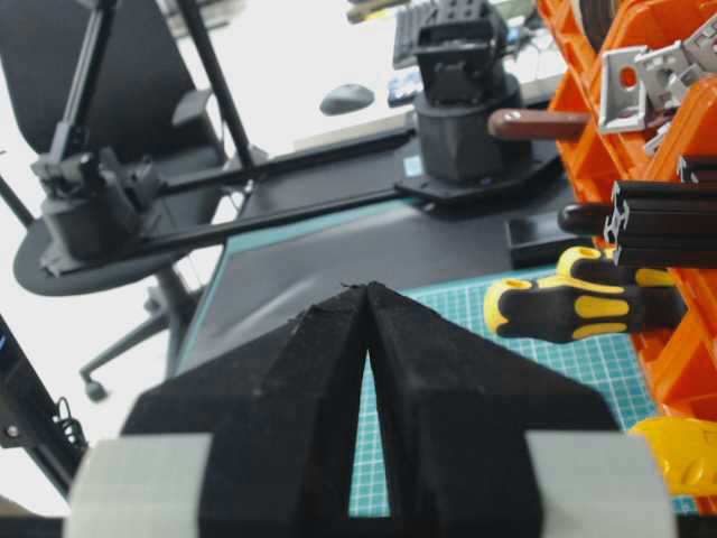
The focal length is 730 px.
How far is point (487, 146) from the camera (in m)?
0.716
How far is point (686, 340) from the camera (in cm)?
31.2
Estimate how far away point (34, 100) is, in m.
1.604
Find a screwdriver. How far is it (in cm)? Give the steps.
Pixel: (556, 308)
Edges: (584, 281), (584, 337)
Size in pixels = 337 − 281 = 56 px
Actual size ≈ 2.7 cm
Distance = focal length × actual size / size in pixels = 730 × 2.7 / 56 = 35.2 cm
